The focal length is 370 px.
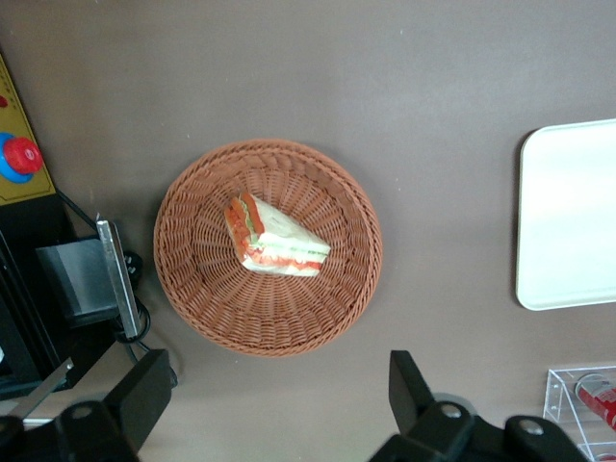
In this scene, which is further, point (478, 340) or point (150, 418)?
point (478, 340)

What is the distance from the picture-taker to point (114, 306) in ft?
1.601

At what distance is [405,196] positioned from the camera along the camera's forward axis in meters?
0.515

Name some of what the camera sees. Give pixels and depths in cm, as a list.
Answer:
- basket [192,299]: 51.1 cm
- sandwich [271,239]: 39.8 cm

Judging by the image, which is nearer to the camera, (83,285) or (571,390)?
(83,285)

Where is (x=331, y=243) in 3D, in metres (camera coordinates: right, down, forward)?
(0.029, 0.011, 0.515)

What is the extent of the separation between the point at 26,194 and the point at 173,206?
0.172 m

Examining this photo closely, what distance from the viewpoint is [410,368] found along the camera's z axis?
0.424 ft

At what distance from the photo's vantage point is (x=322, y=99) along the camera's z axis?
0.481 m

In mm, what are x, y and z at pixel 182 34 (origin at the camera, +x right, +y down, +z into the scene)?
(-159, -250, 459)

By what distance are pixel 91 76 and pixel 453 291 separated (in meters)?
0.572

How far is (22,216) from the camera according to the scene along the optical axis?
16.94 inches

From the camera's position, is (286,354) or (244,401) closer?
(286,354)

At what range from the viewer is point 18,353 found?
1.320 feet

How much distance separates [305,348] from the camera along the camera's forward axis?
1.688 ft

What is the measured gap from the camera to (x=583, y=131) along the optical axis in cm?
49.4

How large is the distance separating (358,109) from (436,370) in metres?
0.414

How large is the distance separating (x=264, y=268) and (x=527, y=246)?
0.384m
